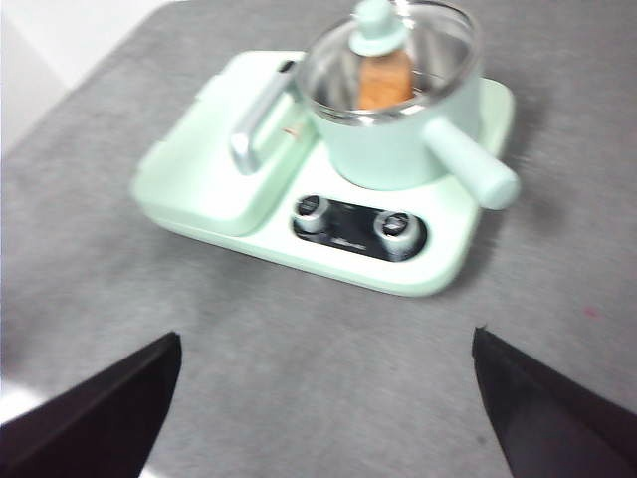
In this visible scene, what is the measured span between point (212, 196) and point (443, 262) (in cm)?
22.7

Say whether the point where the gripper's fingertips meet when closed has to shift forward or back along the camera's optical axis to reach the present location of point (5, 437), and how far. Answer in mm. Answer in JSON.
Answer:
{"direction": "back", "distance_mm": 49}

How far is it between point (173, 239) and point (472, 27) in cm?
39.2

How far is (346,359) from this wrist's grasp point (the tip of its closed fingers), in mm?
277

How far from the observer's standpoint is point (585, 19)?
0.562 metres

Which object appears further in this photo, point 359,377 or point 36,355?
point 36,355

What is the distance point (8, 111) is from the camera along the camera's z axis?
1.361 m

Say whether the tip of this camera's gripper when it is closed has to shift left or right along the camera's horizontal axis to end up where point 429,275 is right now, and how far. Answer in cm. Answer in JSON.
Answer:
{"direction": "right", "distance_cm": 8.0}

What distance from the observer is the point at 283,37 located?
30.09 inches

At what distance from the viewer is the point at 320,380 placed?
1.261ft

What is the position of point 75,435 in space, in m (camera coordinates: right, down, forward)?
(-0.044, 0.035, 0.079)

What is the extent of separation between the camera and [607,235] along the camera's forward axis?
0.387m

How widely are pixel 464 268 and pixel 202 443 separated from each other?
27.4cm

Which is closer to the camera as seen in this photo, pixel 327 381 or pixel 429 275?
pixel 429 275

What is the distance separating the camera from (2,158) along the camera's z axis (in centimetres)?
79.5

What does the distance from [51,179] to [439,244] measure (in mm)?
630

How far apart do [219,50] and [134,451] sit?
0.813 metres

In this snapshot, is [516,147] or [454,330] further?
[516,147]

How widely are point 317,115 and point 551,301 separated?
24.8 centimetres

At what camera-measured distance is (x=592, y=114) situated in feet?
1.543

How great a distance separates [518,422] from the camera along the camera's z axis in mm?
98

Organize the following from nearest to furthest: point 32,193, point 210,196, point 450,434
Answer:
1. point 450,434
2. point 210,196
3. point 32,193

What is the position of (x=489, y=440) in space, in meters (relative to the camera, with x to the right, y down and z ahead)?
(0.116, 0.145, 0.321)

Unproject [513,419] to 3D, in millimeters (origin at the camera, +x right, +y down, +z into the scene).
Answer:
(41, 40, 100)

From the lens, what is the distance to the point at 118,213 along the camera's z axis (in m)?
0.605

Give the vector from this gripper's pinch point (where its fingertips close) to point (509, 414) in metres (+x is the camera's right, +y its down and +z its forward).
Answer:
(0.040, 0.010, -0.022)

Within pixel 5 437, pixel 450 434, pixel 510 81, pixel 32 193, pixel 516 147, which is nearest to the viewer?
pixel 5 437
